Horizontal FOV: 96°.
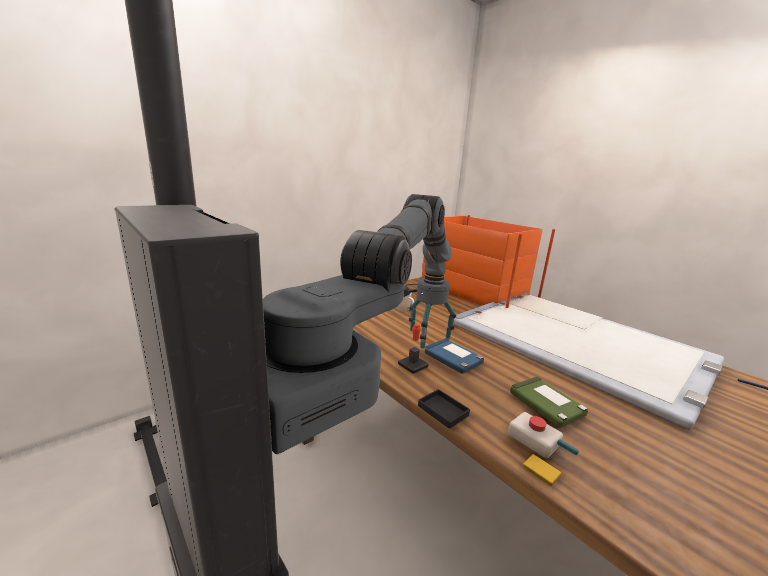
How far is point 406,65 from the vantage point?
2.484 metres

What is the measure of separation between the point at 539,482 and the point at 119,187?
6.627 ft

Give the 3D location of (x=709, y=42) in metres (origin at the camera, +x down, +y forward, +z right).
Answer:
(-1.316, 1.868, 1.745)

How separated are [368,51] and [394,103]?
367 millimetres

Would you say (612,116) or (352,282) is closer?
(352,282)

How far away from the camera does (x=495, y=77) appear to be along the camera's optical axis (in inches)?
109.83

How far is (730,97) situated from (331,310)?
101.00 inches

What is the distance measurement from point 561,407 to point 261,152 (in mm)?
1937

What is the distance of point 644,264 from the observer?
7.403ft

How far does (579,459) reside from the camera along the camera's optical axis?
853mm

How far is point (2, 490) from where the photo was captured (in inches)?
58.33

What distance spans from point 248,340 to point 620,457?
965mm

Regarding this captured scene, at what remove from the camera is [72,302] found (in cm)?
164.1

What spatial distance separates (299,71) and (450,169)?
5.054 feet

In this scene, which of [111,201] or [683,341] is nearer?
[111,201]

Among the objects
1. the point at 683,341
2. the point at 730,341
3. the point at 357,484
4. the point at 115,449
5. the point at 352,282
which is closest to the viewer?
the point at 352,282

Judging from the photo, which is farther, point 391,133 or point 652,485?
point 391,133

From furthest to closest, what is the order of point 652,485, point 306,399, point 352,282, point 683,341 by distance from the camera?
1. point 683,341
2. point 652,485
3. point 352,282
4. point 306,399

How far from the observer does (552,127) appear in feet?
8.311

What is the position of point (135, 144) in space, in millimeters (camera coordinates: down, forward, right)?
(-671, 1628, -1161)

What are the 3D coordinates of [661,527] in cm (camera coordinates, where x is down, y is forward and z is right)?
(47.9, 69.6, 55.5)

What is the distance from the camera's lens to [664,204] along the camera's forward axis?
2128 millimetres

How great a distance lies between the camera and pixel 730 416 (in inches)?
41.26
